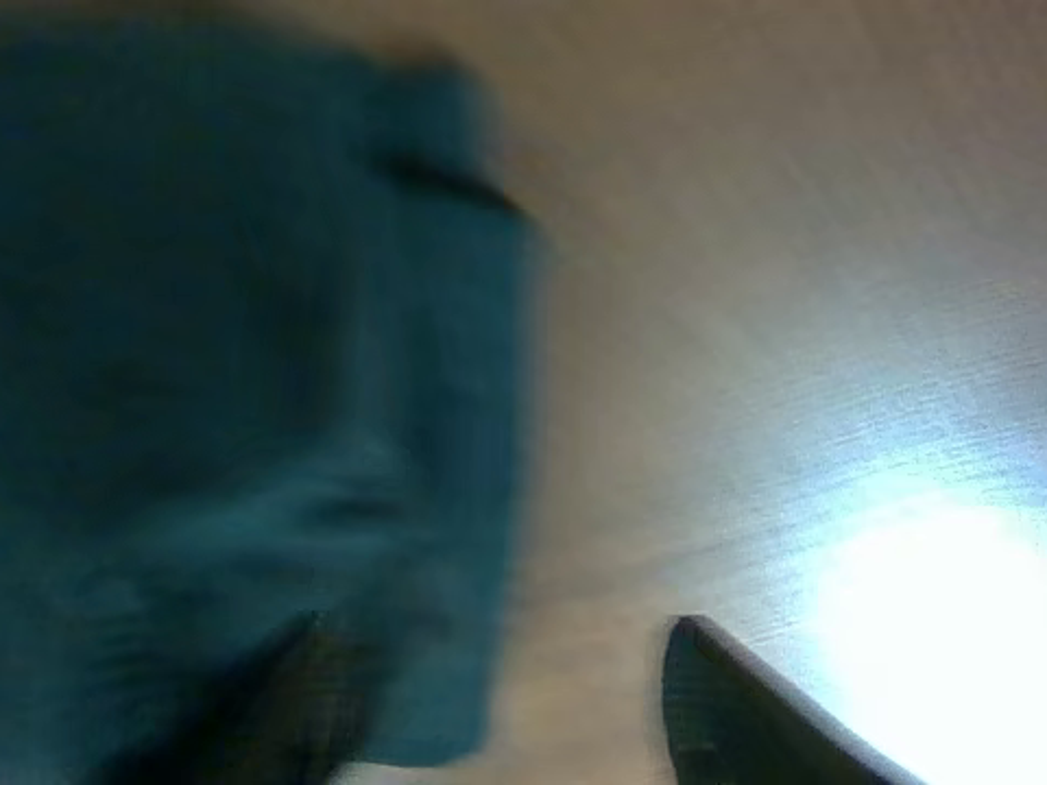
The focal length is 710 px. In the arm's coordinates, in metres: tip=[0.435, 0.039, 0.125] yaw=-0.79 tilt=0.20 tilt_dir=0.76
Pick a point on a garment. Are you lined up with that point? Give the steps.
Garment: at (201, 236)
Spot straight below the gripper: (498, 406)
Gap right in the picture ≈ -0.088 m
Gap up in the picture ≈ 0.052 m
Picture right, in the arm's axes = (cos(yaw), sin(yaw)) = (cos(-0.79), sin(-0.79)) = (0.704, -0.710)
Picture up, in the arm's axes = (-sin(yaw), cos(yaw)) = (0.710, 0.704)
Move = gap right × picture right + gap up × picture up = -0.088 × (0.704, -0.710) + 0.052 × (0.710, 0.704) = (-0.025, 0.099) m
New position = tip + move = (0.435, 0.039) + (-0.025, 0.099) = (0.410, 0.138) m
Length of the move = √((-0.025)² + 0.099²) = 0.102 m
Lined up (within 0.02 m)? 0.102 ≥ 0.02, so no
